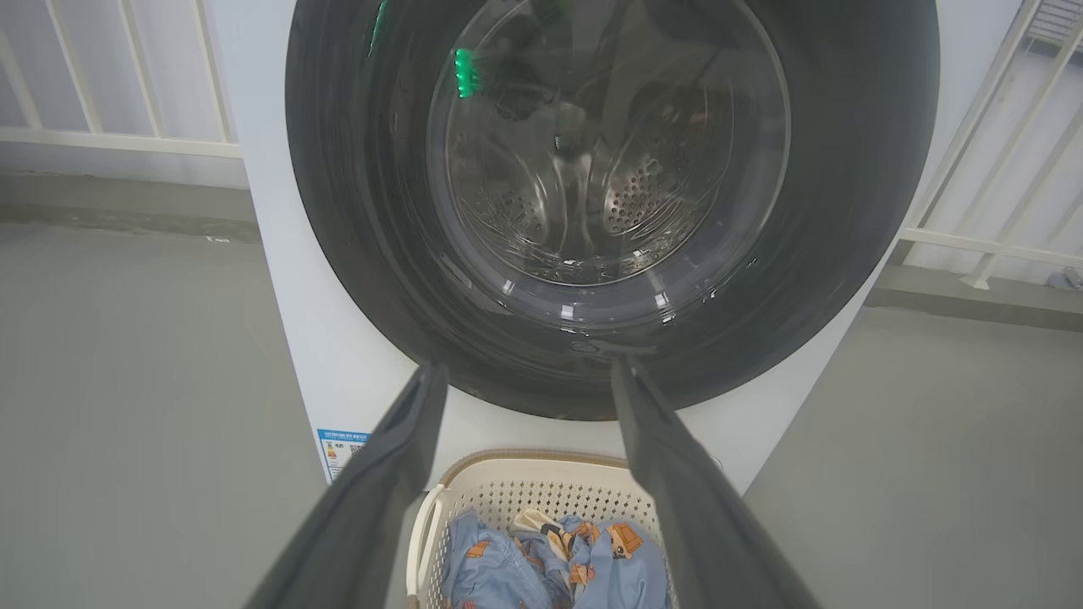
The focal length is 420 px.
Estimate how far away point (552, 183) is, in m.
0.390
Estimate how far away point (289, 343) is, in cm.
41.8
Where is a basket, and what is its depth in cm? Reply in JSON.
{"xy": [508, 477], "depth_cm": 50.3}
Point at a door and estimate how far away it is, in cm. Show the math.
Location: (845, 212)
Opposite edges: (305, 210), (906, 210)
Apparent size = 906 - 305 = 601 px
Physical size ≈ 45.7 cm
Distance = focal length × physical size / apparent size = 420 × 45.7 / 601 = 31.9 cm
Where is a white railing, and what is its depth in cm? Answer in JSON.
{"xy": [127, 139], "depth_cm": 99.0}
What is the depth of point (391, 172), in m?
0.332
